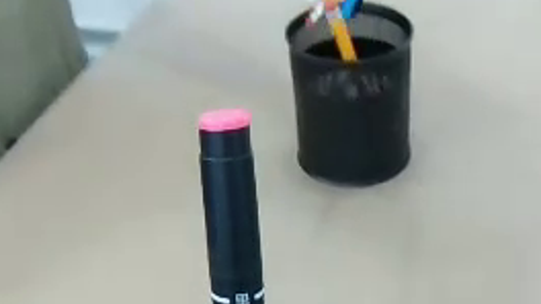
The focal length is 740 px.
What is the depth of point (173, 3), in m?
0.728
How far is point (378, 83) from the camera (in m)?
0.436
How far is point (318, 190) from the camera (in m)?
0.495
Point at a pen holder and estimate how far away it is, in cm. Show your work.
Location: (353, 105)
Edges: (296, 101), (408, 90)
Span in pixels = √((408 - 296)² + (101 - 90)²) = 113 px
True span ≈ 7.2 cm
Depth = focal length · true span / span in pixels = 740 · 7.2 / 113 = 47.2 cm
